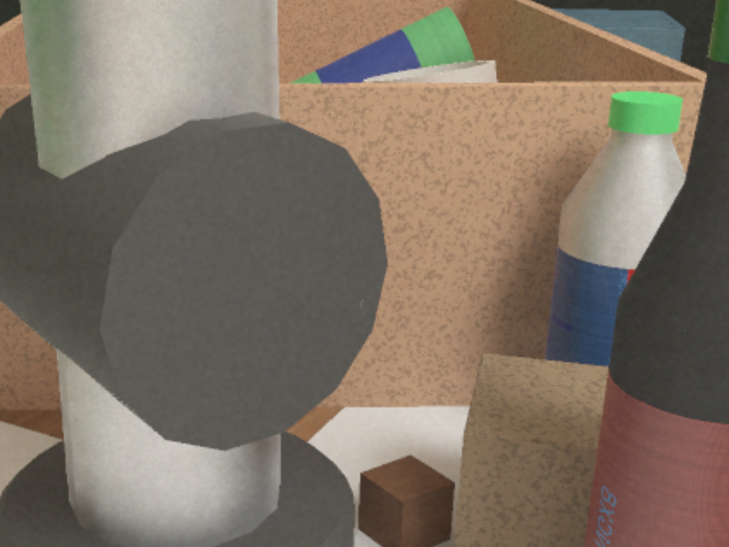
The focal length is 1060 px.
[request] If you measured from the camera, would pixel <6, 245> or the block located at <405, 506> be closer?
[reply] The nearer one is pixel <6, 245>.
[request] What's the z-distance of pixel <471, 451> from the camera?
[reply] It's roughly 403mm from the lens.
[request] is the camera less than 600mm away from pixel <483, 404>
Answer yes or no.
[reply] yes
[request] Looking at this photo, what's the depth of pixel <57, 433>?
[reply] 526mm or so.
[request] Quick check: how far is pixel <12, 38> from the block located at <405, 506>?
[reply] Best guess: 445mm.
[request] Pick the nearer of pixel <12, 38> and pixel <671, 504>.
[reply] pixel <671, 504>
